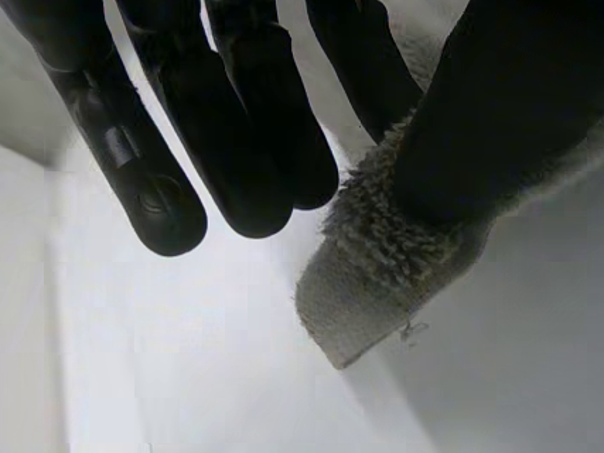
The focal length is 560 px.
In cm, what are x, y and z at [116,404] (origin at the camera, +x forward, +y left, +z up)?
(32.6, 10.9, -10.5)

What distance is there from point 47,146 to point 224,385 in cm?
53.3

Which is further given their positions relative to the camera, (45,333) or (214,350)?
(45,333)

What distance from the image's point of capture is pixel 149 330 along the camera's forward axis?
0.330 metres

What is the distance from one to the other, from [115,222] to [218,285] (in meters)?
0.186

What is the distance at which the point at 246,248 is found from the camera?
291mm

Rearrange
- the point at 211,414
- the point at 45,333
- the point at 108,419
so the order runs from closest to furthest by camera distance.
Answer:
the point at 211,414 < the point at 108,419 < the point at 45,333

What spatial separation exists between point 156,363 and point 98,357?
0.082 m

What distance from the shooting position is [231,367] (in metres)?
0.256

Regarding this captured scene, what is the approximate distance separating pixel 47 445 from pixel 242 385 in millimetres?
183

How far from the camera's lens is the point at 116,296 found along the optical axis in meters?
0.384

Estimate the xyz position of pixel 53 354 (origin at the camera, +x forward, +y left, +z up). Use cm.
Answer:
(41.5, 18.6, -9.6)

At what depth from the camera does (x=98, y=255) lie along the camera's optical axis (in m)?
0.440

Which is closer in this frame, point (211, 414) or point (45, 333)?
point (211, 414)

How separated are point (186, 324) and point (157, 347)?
27 mm

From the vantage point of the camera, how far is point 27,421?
0.354 m

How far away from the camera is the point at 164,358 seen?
1.001 feet

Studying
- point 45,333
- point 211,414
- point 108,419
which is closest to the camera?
point 211,414

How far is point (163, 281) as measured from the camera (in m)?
0.343

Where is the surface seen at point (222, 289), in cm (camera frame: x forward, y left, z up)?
(29.1, 4.1, -3.3)

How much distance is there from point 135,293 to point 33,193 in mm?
307

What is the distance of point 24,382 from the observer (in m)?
0.379
